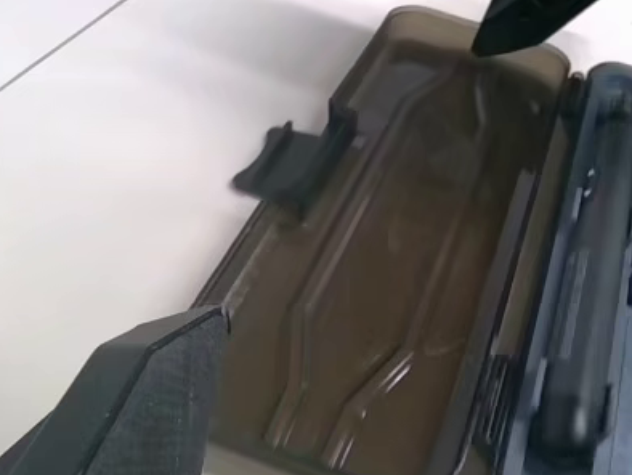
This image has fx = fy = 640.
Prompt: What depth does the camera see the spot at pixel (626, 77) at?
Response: Approximately 23.7 cm

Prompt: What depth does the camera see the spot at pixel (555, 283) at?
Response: Approximately 17.2 cm

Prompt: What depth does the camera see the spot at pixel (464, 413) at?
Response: Approximately 15.5 cm

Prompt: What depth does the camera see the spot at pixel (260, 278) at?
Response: Approximately 18.3 cm

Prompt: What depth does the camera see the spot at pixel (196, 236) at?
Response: Approximately 19.8 cm

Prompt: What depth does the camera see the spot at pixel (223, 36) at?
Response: Approximately 26.4 cm

